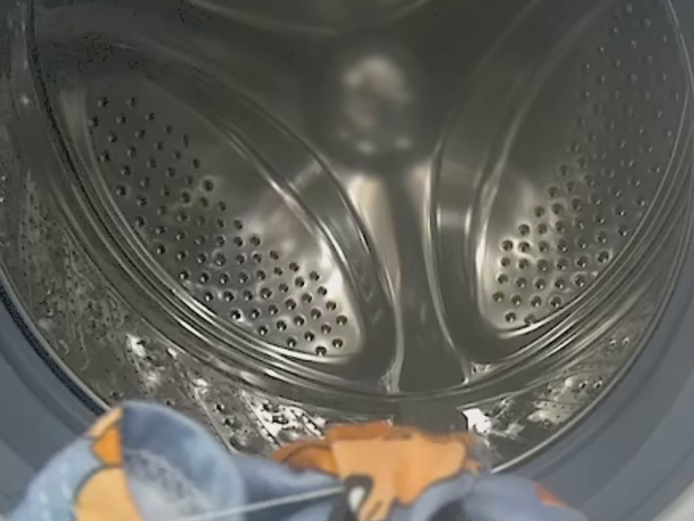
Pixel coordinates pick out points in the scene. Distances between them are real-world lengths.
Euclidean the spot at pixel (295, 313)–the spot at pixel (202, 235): 8.9 cm
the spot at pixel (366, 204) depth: 56.4 cm
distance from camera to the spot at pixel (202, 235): 59.6 cm
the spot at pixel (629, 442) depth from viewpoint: 27.6 cm
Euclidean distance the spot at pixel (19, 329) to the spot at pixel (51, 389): 2.9 cm
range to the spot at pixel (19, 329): 34.4 cm
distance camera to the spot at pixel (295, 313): 60.3 cm
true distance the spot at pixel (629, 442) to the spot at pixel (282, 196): 35.7 cm
